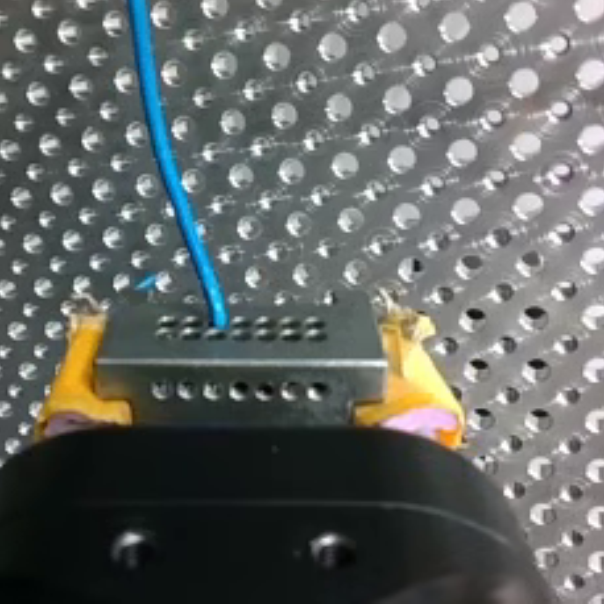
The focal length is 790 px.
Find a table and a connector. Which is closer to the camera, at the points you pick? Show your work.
Table: at (536, 170), depth ≈ 26.0 cm
Connector: at (243, 341), depth ≈ 12.1 cm
Comparison: 12.1 < 26.0
Closer to the camera: connector
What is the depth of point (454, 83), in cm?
25.9
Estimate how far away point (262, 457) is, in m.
0.085
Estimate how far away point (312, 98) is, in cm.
27.7
